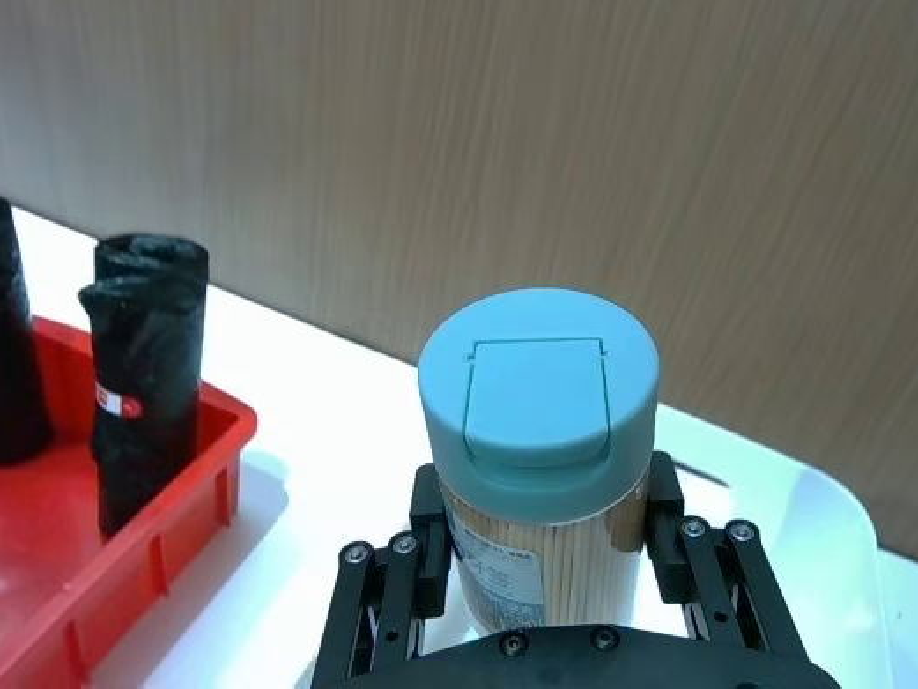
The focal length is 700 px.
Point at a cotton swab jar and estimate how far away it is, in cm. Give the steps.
Location: (538, 379)
Edge pixels: (435, 465), (650, 451)
Span in the image = √((650 - 435)² + (465 - 451)²) = 215 px
Physical span ≈ 3.9 cm
Distance = focal length · physical span / span in the image = 700 · 3.9 / 215 = 12.7 cm
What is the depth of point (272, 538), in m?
0.391
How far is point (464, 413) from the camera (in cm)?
11.7
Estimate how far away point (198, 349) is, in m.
0.335
